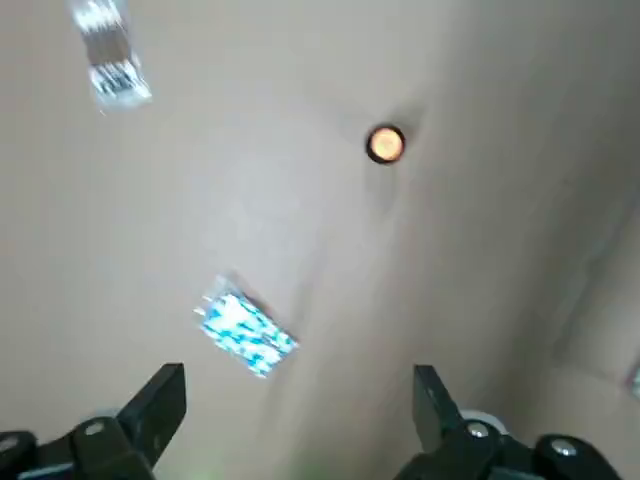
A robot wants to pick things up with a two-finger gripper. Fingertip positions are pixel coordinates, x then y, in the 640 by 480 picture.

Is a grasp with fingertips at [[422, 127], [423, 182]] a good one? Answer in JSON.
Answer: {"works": false, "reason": "misses"}

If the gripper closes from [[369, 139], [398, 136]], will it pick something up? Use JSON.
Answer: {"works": false, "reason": "too_narrow"}

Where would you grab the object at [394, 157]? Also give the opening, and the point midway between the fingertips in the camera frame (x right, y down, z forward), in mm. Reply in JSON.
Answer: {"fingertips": [[382, 117], [386, 172]], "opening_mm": 62, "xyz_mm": [72, -115, 447]}

